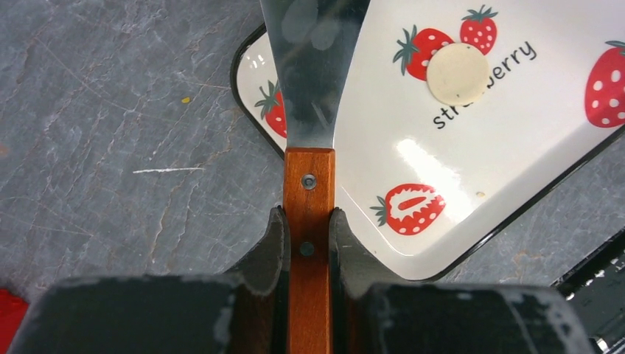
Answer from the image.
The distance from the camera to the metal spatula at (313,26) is 115 mm.
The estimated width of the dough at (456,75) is 54 mm.
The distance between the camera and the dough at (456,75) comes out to 279 mm.
